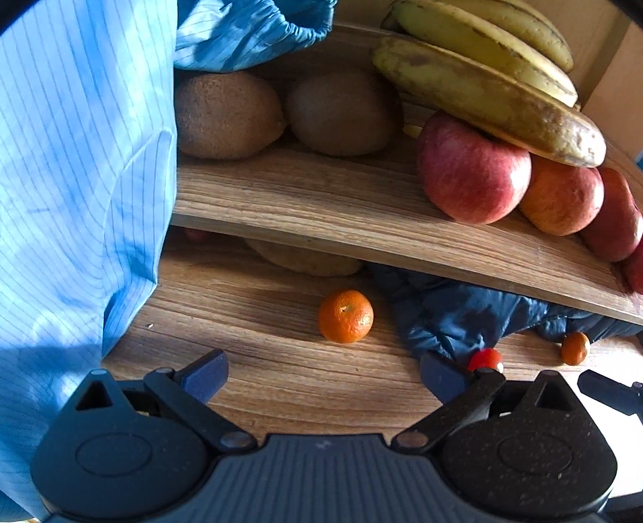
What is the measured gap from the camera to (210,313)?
8.42 inches

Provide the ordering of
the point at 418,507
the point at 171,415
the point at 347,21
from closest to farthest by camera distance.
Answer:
1. the point at 418,507
2. the point at 171,415
3. the point at 347,21

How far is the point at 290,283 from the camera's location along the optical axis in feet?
0.78

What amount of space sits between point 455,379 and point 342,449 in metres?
0.07

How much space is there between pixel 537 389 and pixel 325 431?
159 millimetres

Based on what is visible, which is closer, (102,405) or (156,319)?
(102,405)

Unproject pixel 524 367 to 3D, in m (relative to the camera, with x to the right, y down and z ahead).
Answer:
(0.191, 0.098, 0.218)

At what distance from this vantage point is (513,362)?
22.1 cm

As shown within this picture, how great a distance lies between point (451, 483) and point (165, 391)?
0.08 metres

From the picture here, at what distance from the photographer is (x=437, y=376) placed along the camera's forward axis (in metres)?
0.11

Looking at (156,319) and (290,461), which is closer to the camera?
(290,461)

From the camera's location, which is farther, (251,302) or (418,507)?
(251,302)

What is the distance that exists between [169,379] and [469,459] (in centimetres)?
8.7

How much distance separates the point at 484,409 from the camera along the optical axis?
68 millimetres

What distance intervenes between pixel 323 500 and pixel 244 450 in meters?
0.02

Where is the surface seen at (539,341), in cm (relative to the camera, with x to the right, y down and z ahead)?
(22.1, 7.8, 23.3)

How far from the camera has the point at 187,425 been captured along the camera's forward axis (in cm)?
6.0

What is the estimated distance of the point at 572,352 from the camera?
0.20 meters

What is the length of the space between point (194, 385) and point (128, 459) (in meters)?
0.06

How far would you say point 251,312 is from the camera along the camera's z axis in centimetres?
22.1

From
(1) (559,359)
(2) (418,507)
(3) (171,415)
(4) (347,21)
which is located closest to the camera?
(2) (418,507)

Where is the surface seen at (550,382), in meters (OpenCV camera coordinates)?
(0.073, 0.037, 0.068)

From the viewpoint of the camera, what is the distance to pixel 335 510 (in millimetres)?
36
